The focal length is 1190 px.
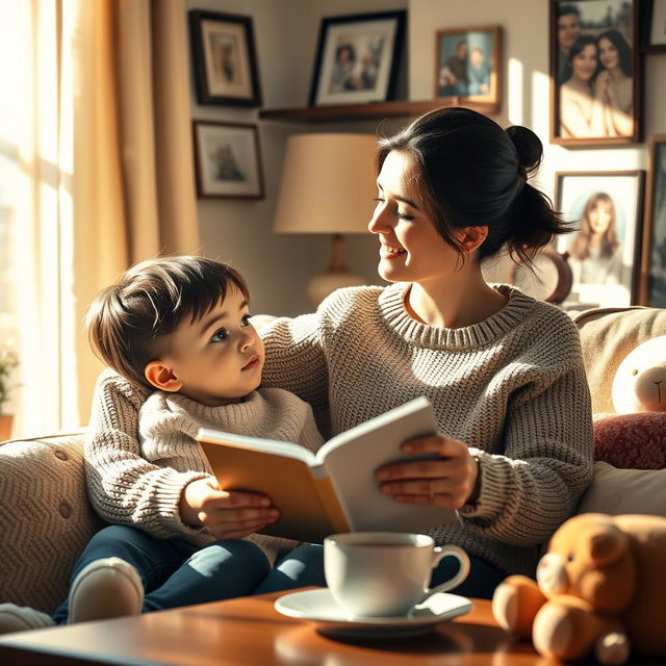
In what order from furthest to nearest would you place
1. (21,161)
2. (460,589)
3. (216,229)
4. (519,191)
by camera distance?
(216,229) → (21,161) → (519,191) → (460,589)

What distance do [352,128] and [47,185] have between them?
1270 mm

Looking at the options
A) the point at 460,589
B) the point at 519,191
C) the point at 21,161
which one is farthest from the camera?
the point at 21,161

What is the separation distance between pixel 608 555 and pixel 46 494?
3.07 feet

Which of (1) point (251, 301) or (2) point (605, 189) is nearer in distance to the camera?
(2) point (605, 189)

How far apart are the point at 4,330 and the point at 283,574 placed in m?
2.27

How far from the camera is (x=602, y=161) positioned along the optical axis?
12.1ft

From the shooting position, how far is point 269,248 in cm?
444

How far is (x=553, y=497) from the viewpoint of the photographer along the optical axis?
159 cm

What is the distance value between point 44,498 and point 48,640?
613 millimetres

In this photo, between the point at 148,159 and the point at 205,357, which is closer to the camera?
the point at 205,357

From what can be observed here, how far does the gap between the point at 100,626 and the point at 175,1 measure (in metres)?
2.93

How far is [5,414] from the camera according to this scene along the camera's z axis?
3.55 meters

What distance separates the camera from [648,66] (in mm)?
3596

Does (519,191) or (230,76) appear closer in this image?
(519,191)

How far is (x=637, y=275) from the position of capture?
141 inches

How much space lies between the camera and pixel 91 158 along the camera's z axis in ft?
11.8

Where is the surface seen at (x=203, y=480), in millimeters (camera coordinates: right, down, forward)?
(-174, 198, 1598)

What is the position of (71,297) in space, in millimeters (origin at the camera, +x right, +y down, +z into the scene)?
(-776, -106, 3521)

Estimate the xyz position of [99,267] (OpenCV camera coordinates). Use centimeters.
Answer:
(-72, -20, 365)

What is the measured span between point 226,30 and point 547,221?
259 cm

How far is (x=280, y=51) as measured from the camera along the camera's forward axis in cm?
447

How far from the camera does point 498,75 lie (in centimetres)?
386
